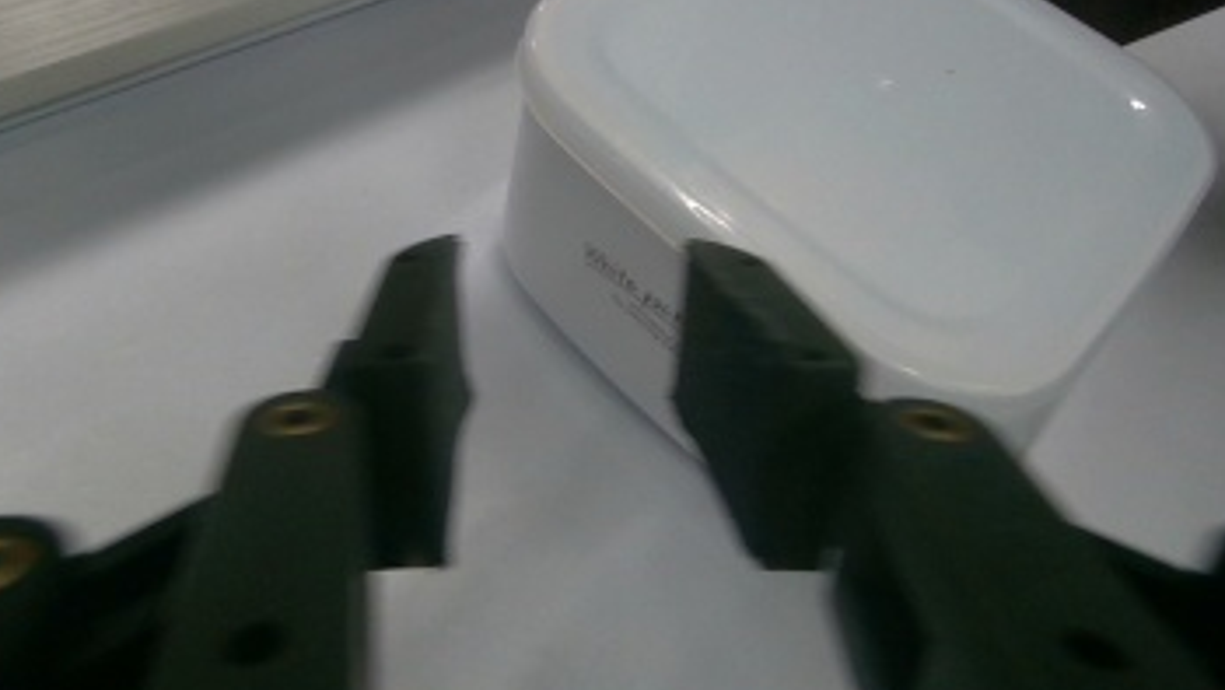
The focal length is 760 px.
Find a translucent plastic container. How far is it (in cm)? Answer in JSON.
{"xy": [817, 103], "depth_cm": 14.1}
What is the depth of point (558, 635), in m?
0.143
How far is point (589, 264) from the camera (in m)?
0.151
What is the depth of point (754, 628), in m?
0.149
